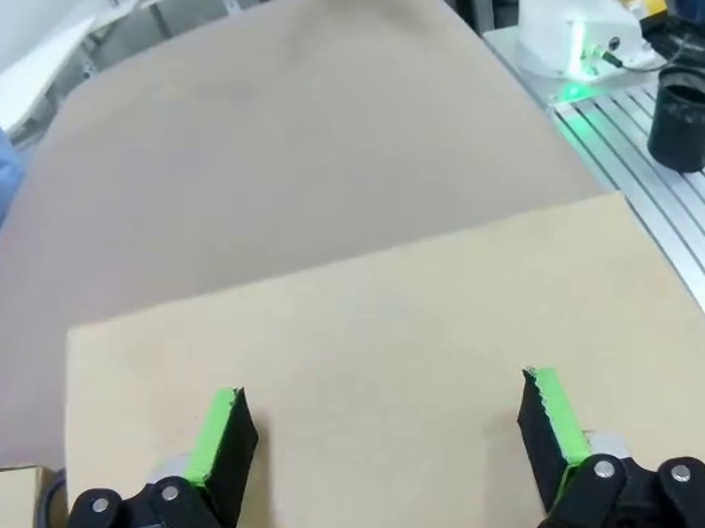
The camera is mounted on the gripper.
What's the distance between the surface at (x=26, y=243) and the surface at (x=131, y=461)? 39.5 centimeters
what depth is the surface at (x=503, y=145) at 35.1 centimeters
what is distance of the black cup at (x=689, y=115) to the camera 41.6 centimeters
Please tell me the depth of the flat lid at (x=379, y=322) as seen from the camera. 17.2 centimeters
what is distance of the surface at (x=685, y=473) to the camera 7.7 centimeters
